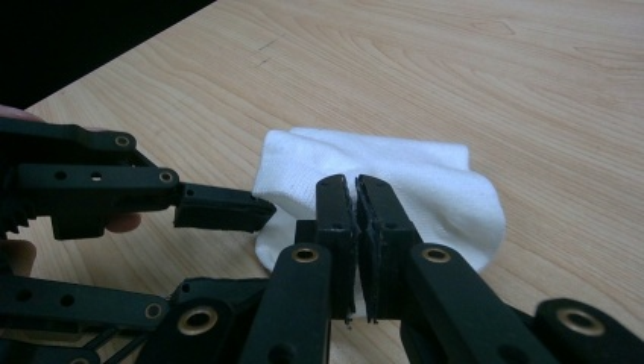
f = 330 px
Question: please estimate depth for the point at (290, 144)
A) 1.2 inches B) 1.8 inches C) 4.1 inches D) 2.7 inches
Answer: C

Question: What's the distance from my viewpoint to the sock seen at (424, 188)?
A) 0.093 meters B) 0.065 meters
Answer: A

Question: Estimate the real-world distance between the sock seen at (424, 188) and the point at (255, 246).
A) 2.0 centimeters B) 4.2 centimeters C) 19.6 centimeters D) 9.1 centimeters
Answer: D

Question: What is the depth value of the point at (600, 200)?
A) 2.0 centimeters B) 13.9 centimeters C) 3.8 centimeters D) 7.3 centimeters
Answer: B

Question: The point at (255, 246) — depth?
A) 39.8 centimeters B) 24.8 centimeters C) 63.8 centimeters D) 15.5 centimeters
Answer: D

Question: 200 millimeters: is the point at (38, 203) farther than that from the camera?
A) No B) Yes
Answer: A

